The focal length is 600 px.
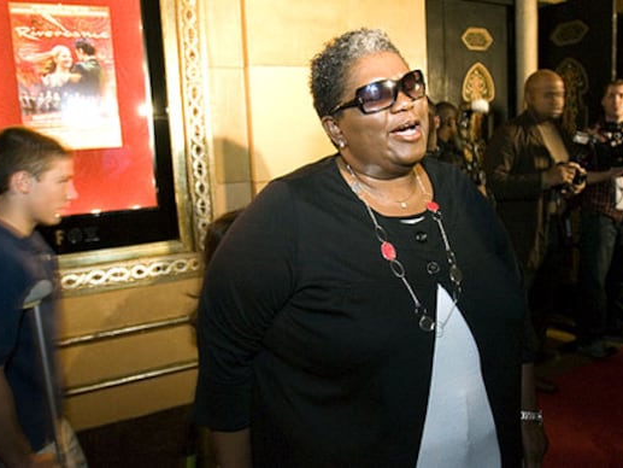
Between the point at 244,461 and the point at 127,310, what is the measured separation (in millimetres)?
1934

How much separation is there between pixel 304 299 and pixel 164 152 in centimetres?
215

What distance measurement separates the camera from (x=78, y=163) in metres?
3.00

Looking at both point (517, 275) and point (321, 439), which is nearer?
point (321, 439)

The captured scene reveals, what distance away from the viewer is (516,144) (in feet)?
11.7

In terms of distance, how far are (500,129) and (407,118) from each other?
2.55 metres

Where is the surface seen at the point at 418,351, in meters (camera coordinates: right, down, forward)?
(0.23, 0.25, 1.28)

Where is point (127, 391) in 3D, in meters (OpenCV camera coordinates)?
(-0.99, 0.85, 3.20)

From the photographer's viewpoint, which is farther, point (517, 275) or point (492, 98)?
point (492, 98)

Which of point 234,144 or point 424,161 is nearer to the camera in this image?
point 424,161

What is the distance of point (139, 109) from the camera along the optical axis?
3103mm

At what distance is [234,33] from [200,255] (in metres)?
1.23

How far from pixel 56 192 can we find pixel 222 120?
1.58 meters

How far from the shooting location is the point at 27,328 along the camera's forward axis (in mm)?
1606

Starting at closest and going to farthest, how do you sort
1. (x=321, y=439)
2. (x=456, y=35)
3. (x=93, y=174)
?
(x=321, y=439), (x=93, y=174), (x=456, y=35)

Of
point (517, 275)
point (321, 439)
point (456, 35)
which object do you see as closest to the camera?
point (321, 439)

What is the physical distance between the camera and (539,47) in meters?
5.50

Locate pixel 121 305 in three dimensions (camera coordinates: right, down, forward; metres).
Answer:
(-1.00, 0.38, 3.13)

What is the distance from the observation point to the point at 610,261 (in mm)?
4210

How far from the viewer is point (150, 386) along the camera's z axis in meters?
3.27

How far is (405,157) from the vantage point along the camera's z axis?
132cm

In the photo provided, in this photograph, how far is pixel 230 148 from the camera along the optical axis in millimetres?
3313

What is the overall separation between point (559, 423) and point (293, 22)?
266 centimetres
